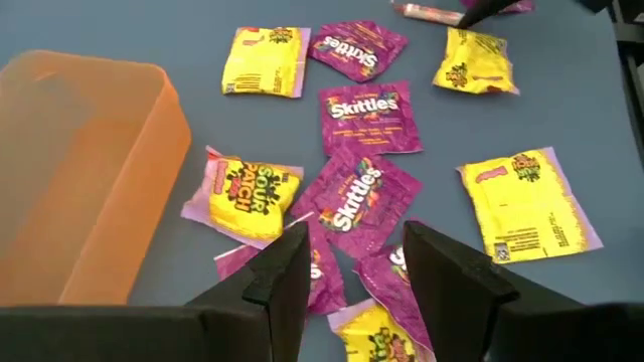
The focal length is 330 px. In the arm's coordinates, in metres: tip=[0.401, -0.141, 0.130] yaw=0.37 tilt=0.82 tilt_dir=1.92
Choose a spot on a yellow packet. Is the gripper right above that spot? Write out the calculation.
Yellow packet: pixel (533, 220)
Spot straight below the gripper: (335, 297)
Gap right in the image ~ 0.146 m
Gap up in the image ~ 0.052 m
Image right, in the arm's axes = (cos(yaw), sin(yaw)) = (cos(0.37), sin(0.37)) = (0.932, 0.362)
Image up, in the arm's axes = (-sin(yaw), cos(yaw)) = (-0.362, 0.932)
Move = gap right * image right + gap up * image up = 0.146 * (0.932, 0.362) + 0.052 * (-0.362, 0.932) = (0.117, 0.101) m
New position = tip + move = (0.401, -0.141) + (0.117, 0.101) = (0.518, -0.040) m
Distance to move = sqrt(0.117**2 + 0.101**2) = 0.155 m
Lined up (within 0.02 m)? 0.155 >= 0.02, so no
